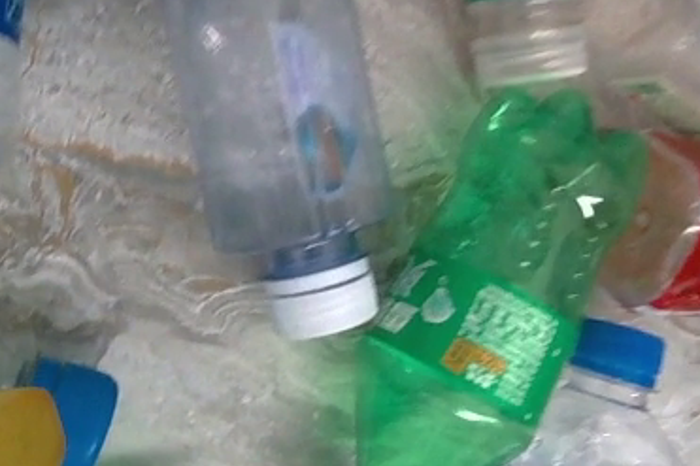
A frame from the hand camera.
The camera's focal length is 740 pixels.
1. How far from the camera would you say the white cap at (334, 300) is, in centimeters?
21.0 cm.
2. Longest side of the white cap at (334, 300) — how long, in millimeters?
31 mm.
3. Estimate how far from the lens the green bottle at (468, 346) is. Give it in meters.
0.209 m.
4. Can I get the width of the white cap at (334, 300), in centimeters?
1.8 cm.
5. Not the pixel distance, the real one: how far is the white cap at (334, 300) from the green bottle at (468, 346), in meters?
0.040 m.
